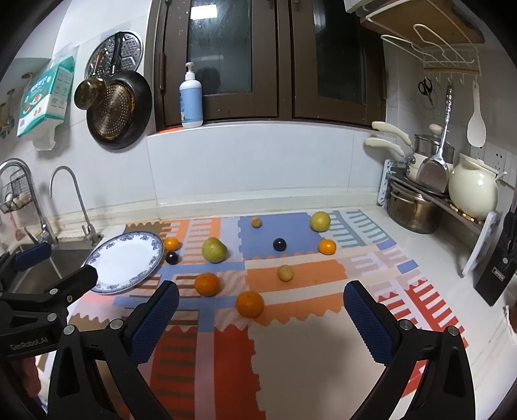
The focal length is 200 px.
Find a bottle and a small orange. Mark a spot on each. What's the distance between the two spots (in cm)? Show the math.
Bottle: pixel (191, 97), depth ~ 40.9 cm
Small orange: pixel (250, 302), depth ~ 26.1 cm
Difference across the image ~ 45.8 cm
Depth difference = 40.9 - 26.1 = 14.8 cm
Straight-line distance = sqrt(difference across the image**2 + depth difference**2) = sqrt(45.8**2 + 14.8**2) = 48.1 cm
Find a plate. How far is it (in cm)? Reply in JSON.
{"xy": [126, 258], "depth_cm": 37.2}
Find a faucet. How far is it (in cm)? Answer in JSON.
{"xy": [92, 236], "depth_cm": 43.7}
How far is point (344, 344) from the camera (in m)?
0.217
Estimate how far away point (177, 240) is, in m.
0.410
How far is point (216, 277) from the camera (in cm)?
30.7
